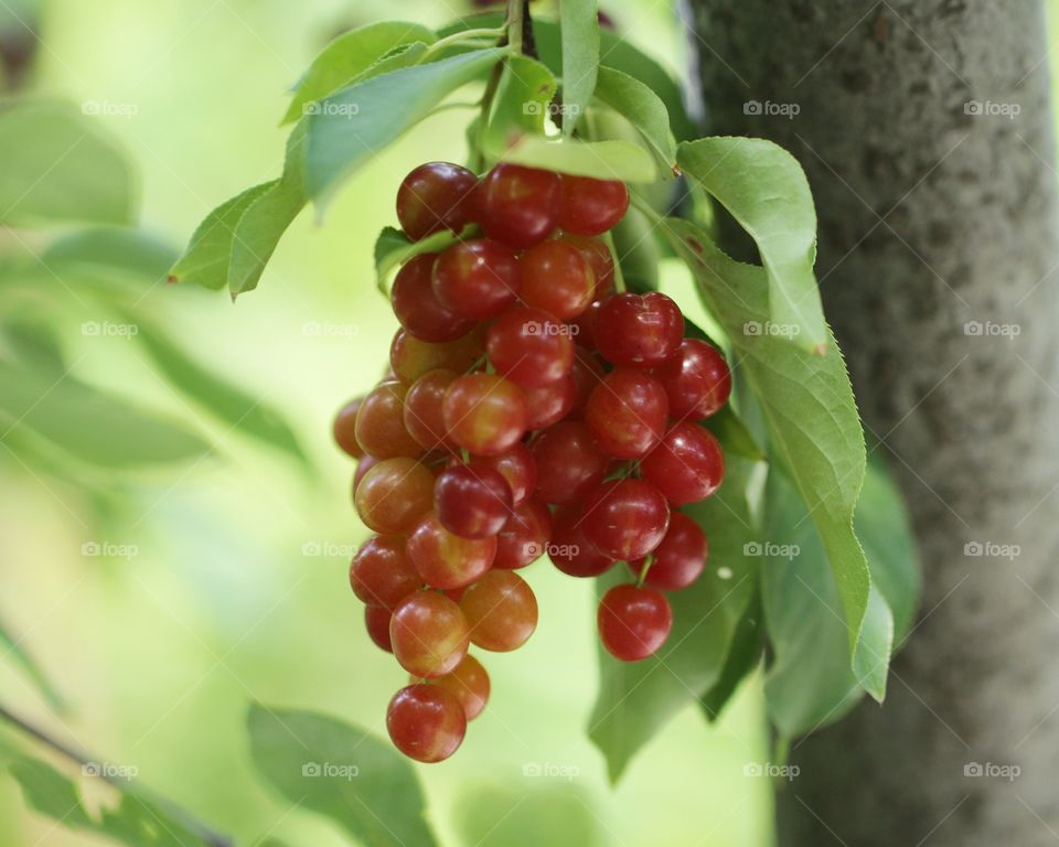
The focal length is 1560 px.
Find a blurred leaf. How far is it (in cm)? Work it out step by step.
Pixel: (688, 638)
Edge pixels: (611, 781), (748, 472)
Apparent size = √((748 − 611)² + (781 − 472)²) = 338 px
Real size ≈ 4.6 cm
Depth = focal length × real size / apparent size = 1560 × 4.6 / 338 = 21.2 cm
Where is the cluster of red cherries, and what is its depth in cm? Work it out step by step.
Pixel: (520, 436)
Edge pixels: (445, 758), (559, 175)
Apparent size = √((559 − 445)² + (758 − 175)²) = 594 px
Real size ≈ 6.4 cm
Depth = focal length × real size / apparent size = 1560 × 6.4 / 594 = 16.8 cm
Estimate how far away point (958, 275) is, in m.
0.21
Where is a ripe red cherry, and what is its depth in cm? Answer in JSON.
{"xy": [685, 464], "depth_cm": 17.5}
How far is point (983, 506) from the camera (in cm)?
22.6
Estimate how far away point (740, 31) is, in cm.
20.5
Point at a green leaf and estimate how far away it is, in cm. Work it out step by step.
Pixel: (793, 414)
Edge pixels: (684, 222), (879, 695)
Apparent size = √((879 − 684)² + (695 − 222)²) = 512 px
Real size ≈ 5.6 cm
Depth = focal length × real size / apparent size = 1560 × 5.6 / 512 = 17.1 cm
